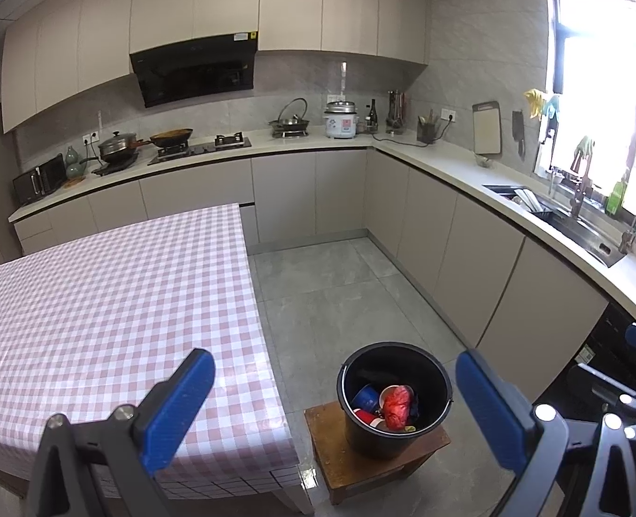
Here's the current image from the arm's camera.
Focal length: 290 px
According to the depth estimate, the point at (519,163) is 4 feet from the camera.
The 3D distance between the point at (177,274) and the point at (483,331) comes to 4 feet.
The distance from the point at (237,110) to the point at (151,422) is 8 feet.
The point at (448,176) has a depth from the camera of 4 feet.
